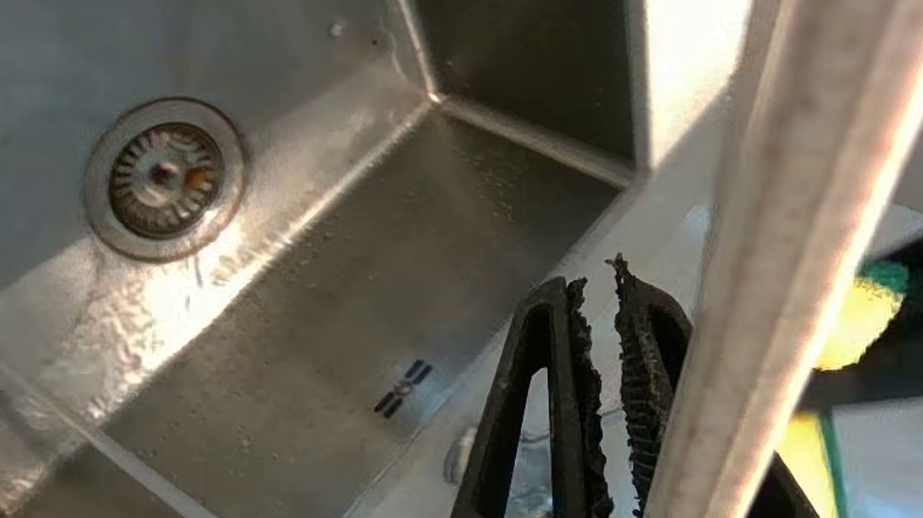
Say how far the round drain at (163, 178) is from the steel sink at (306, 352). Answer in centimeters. 15.3 centimeters
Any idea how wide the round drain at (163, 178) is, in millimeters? 115 millimeters
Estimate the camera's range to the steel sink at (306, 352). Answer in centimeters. 55.8 centimeters
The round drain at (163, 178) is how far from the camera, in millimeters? 507 millimeters
